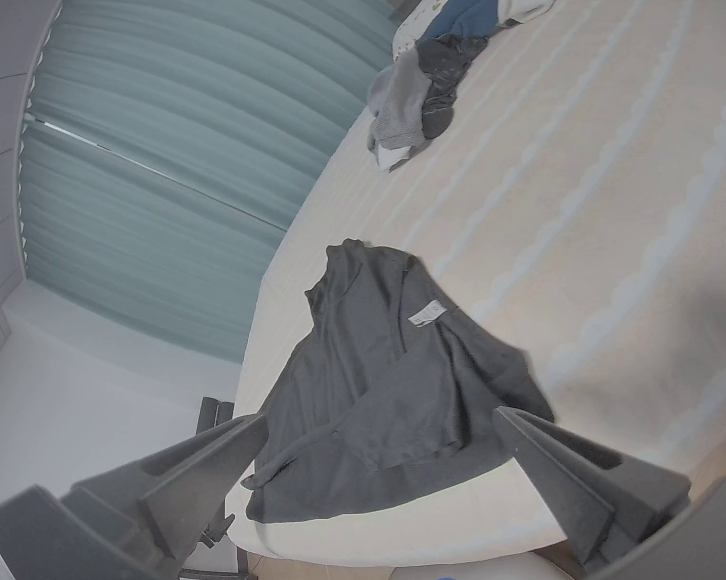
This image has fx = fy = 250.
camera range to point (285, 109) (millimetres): 1224
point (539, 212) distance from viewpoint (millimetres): 169
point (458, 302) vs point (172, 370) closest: point (458, 302)
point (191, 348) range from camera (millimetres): 2201
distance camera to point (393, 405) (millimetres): 205
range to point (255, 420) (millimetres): 84
